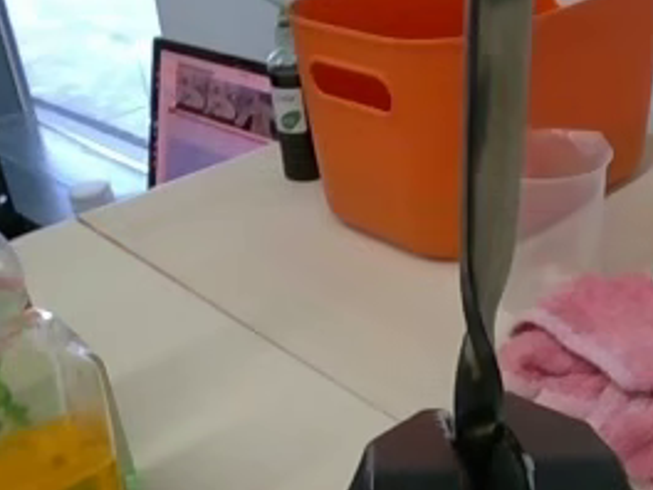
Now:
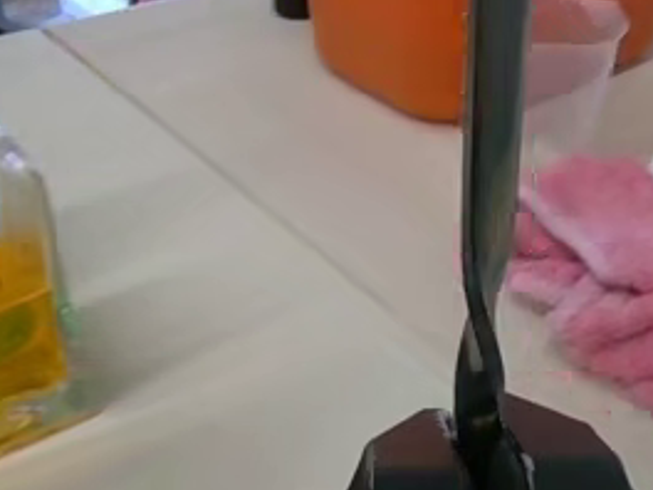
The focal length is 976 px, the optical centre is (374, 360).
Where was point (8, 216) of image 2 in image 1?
[71, 397]
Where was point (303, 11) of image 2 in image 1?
[312, 173]
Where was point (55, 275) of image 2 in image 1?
[118, 446]
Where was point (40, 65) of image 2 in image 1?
[77, 252]
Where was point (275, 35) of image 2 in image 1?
[288, 198]
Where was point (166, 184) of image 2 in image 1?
[205, 348]
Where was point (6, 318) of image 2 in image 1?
out of view
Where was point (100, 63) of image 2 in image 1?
[131, 244]
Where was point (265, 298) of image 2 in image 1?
[309, 443]
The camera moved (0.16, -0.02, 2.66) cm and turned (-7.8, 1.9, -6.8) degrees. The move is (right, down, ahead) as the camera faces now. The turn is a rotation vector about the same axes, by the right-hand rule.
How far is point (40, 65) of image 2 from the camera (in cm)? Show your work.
Same point in image 1: (77, 252)
Lens distortion: small
Corrected for the turn = (77, 252) rotated by (7.8, -1.9, 6.8) degrees = (56, 75)
Shift in x = 56 - 40 = 16 px
Pixels from centre = 56 - 374 = -318 px
Depth = (focal length · move right - pixels from centre · move ahead) / shift = (976 · 0.16 - (-318) · 2.66) / 16 = (156.16 - (-845.88)) / 16 = 1002.04 / 16 = 62.6 cm
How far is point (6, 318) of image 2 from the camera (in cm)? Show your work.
Same point in image 1: out of view, so can't triangulate
Depth ≈ 34.1 cm
